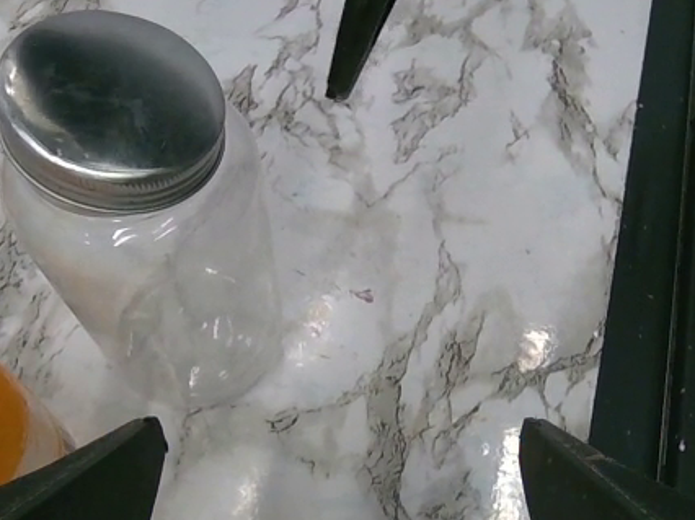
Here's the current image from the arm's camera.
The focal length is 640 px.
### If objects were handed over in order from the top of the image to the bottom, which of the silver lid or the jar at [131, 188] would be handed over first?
The silver lid

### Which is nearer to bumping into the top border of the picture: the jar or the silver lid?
The silver lid

